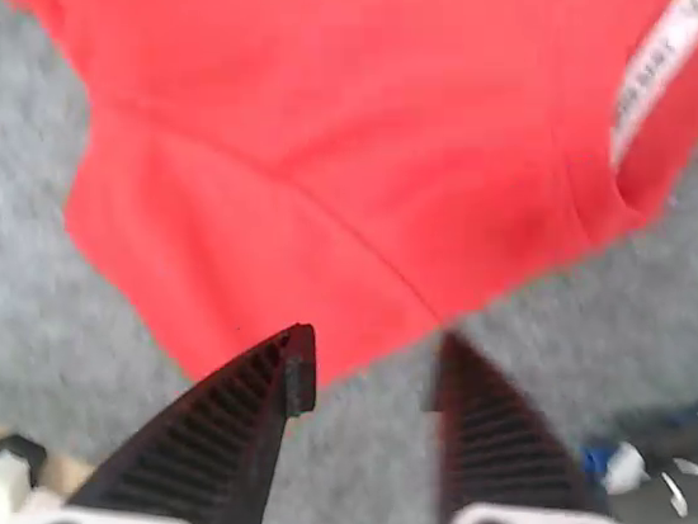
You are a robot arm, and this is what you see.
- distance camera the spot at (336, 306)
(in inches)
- 8.5 inches
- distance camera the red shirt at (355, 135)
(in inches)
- 7.6 inches
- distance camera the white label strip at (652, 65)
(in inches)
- 6.9 inches
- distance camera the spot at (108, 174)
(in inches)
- 7.5 inches
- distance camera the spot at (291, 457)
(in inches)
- 9.4 inches
